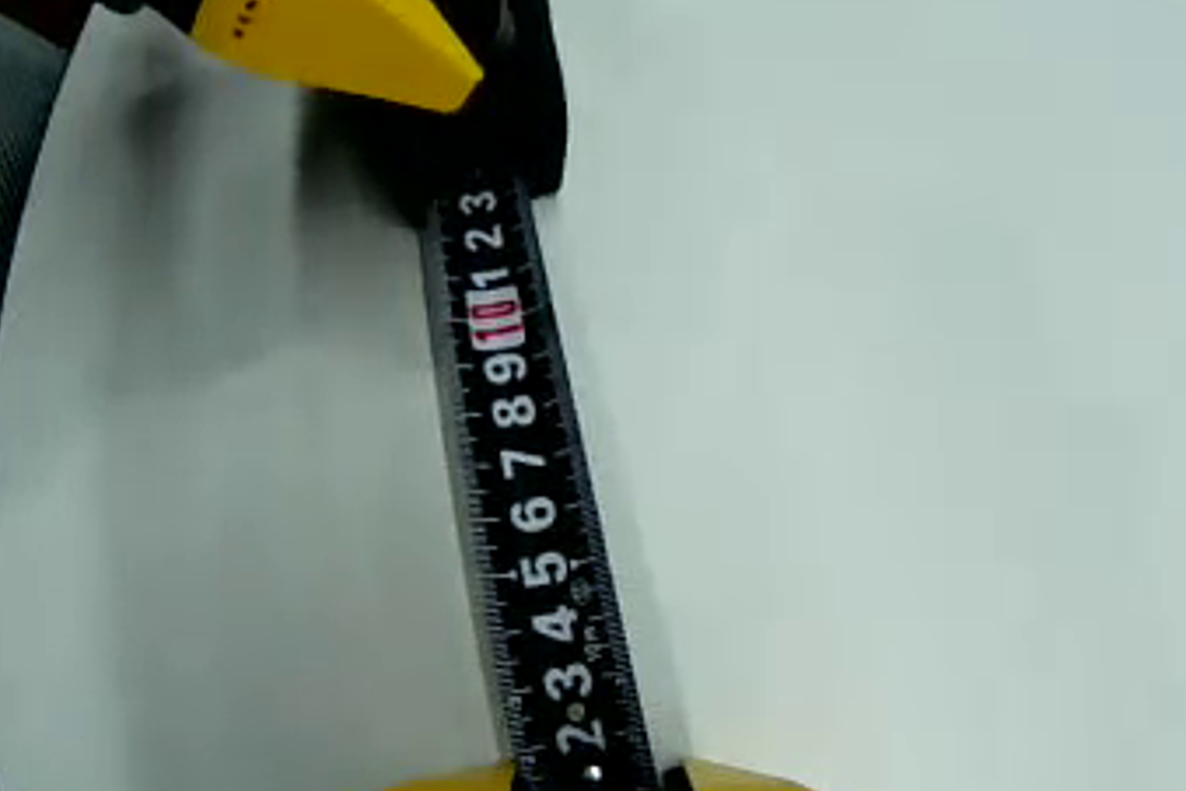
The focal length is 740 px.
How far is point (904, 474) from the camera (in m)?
0.14
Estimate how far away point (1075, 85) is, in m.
0.17
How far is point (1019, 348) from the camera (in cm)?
14.6
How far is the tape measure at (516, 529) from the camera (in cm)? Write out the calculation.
Physical size ≈ 2.3 cm
Opposite edges: (468, 540), (597, 511)
Size in the image = sqrt((597 - 468)^2 + (540 - 511)^2) = 132 px
Distance = focal length * physical size / size in the image = 740 * 2.3 / 132 = 12.9 cm
